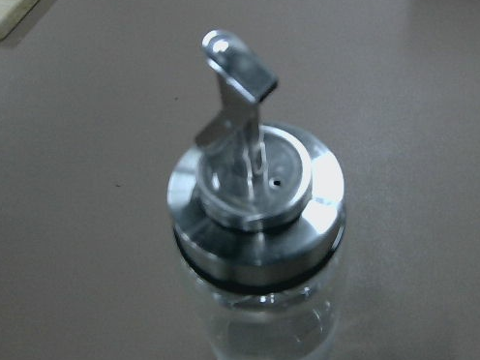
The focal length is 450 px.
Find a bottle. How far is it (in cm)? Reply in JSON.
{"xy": [256, 190], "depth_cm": 11.6}
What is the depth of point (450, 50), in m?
0.410
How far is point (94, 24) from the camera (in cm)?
45.9
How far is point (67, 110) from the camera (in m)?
0.383
